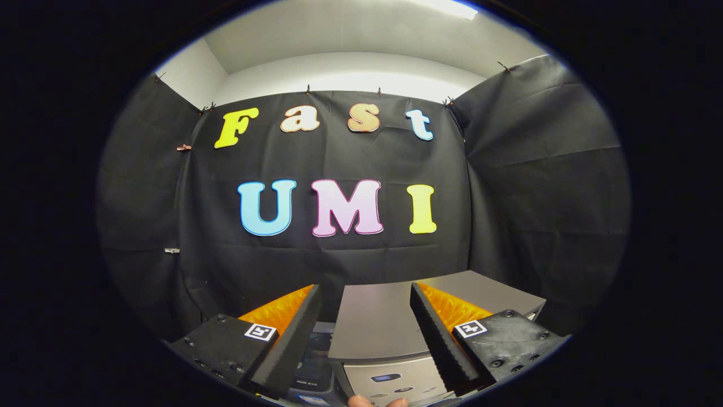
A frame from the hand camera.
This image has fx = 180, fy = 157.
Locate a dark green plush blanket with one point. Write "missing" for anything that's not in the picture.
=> missing
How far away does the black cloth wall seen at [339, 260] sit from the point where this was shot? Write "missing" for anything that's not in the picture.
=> It's roughly 897 millimetres from the lens.
